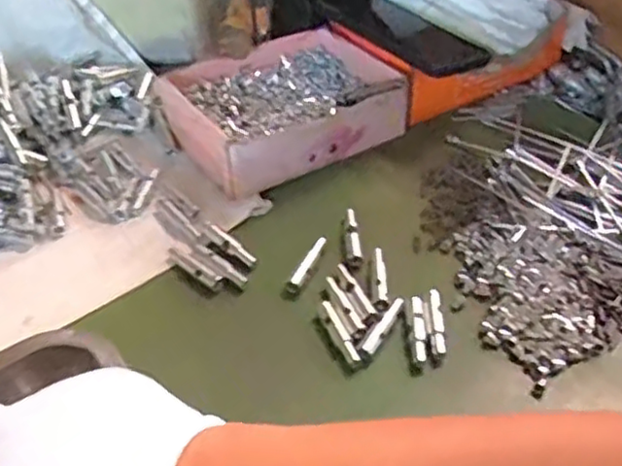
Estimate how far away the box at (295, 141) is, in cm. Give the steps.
Opposite edges: (182, 149), (395, 69)
Actual span ≈ 20.0 cm
Span in pixels = √((395 − 182)² + (149 − 69)²) = 228 px
Focal length ≈ 670 px
Distance = focal length × actual span / span in pixels = 670 × 20.0 / 228 = 58.8 cm
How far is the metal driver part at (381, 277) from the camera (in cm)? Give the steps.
Opposite edges: (378, 247), (381, 306)
Actual span ≈ 4.1 cm
Span in pixels = √((381 − 378)² + (306 − 247)²) = 59 px
Distance = focal length × actual span / span in pixels = 670 × 4.1 / 59 = 46.6 cm
